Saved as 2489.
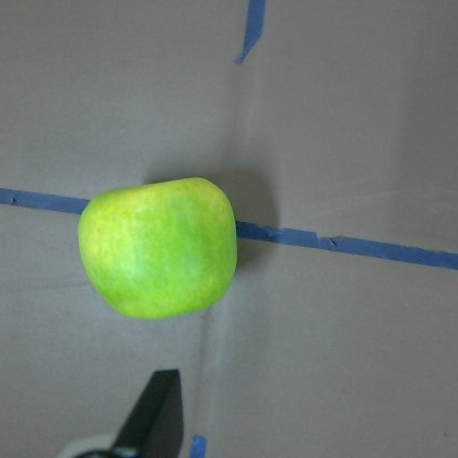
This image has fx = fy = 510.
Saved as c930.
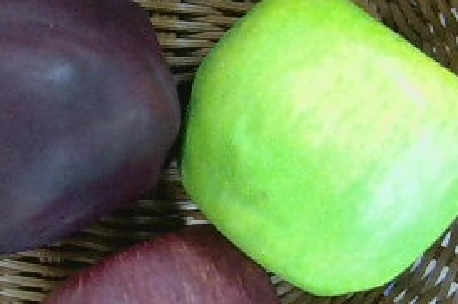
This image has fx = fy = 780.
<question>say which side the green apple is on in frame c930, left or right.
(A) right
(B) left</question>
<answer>(A)</answer>
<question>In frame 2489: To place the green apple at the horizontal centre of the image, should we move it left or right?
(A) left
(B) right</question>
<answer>(B)</answer>
